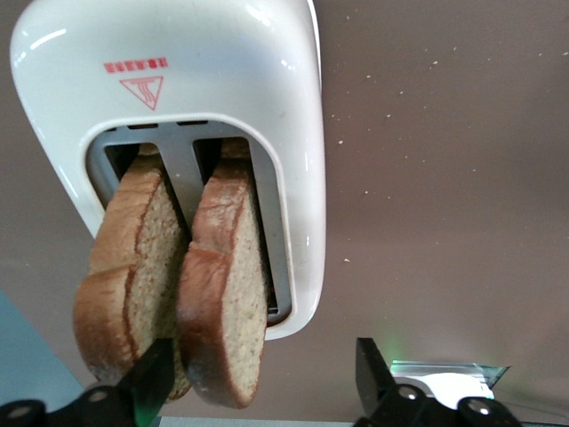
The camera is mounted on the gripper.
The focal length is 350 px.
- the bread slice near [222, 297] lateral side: Left
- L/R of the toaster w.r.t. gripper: Left
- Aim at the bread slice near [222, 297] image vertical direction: Up
